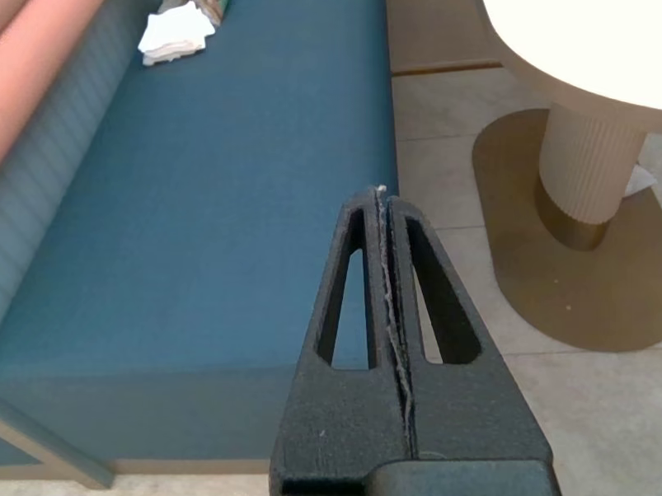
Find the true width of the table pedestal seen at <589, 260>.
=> approximately 16.5 in
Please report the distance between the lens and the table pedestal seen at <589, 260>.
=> approximately 46.4 in
